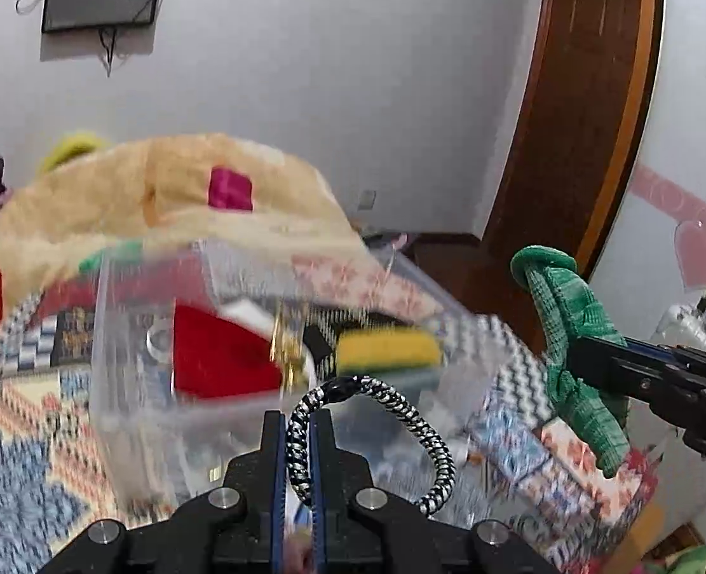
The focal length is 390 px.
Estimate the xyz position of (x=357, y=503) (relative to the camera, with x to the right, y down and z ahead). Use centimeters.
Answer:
(0.2, 4.6, 7.4)

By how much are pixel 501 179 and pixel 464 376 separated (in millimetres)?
2233

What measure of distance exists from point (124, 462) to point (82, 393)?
0.108 m

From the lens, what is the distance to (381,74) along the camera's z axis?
1.555 m

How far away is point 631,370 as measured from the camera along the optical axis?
121 mm

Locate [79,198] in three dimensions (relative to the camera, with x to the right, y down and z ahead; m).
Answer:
(-0.452, -0.163, 0.531)

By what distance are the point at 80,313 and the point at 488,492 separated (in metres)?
0.365

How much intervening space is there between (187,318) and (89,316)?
145 millimetres

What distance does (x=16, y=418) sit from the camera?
17.0cm

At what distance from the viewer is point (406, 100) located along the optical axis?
5.521 ft

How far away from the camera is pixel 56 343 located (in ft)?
0.796

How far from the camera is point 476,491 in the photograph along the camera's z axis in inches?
9.08

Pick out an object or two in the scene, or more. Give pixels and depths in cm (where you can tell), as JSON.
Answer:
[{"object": "red cloth", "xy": [224, 358], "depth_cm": 21.2}, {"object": "beige plush blanket", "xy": [96, 206], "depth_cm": 53.7}, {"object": "yellow sponge", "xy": [386, 349], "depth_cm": 23.4}, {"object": "clear plastic bin", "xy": [147, 358]}]

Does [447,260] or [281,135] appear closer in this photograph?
[281,135]

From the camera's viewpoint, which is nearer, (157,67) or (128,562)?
(128,562)

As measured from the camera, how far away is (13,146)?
927 mm

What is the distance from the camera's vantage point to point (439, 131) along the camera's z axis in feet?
6.165
